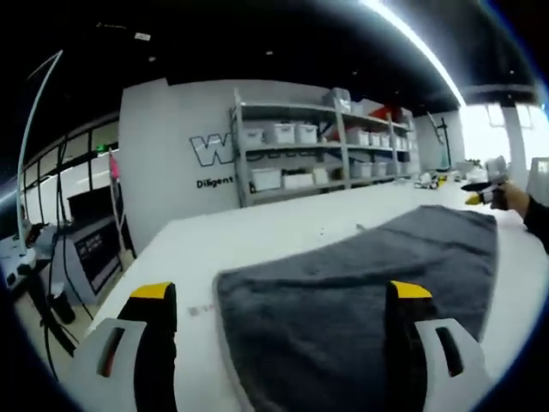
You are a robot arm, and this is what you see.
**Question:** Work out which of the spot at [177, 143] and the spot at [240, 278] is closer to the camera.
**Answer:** The spot at [240, 278].

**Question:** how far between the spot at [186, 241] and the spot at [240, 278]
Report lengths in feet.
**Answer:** 1.0 feet.

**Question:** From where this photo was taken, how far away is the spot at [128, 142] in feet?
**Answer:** 5.7 feet.

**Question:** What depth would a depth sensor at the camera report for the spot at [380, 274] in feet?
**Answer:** 0.7 feet.

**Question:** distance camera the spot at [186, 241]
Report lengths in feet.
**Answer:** 1.6 feet.

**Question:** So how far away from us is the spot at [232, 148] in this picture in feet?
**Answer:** 8.2 feet.

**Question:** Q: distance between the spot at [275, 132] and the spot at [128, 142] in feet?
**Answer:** 6.7 feet.

